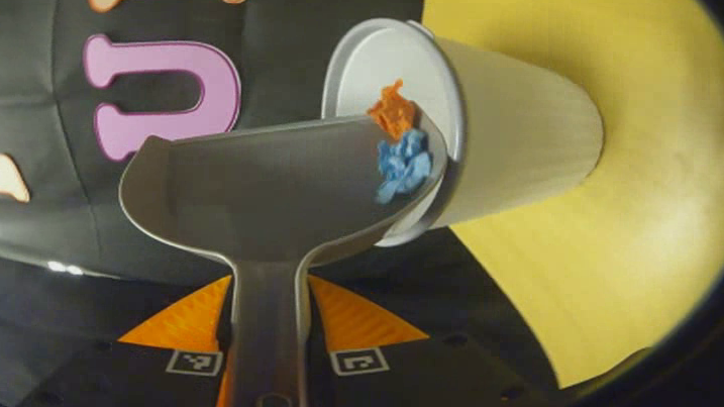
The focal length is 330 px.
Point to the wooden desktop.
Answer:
(597, 15)

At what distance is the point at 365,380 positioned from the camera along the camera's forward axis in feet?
0.221

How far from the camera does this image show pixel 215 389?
5.6 cm

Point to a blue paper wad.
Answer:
(404, 165)

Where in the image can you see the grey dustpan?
(274, 193)

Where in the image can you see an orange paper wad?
(392, 108)

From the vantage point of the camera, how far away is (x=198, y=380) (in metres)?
0.058

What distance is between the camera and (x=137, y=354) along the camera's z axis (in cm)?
6.1

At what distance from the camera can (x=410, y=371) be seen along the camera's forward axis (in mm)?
71
